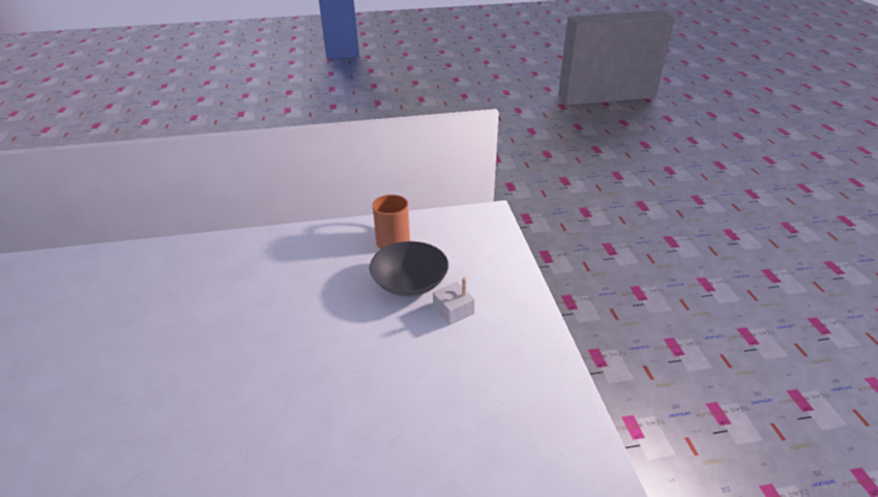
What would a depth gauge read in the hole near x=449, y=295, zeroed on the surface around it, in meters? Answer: 0.004
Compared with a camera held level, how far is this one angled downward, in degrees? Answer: 38
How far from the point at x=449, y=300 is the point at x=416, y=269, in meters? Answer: 0.154
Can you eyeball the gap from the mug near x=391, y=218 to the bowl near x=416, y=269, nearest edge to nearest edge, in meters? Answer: 0.030
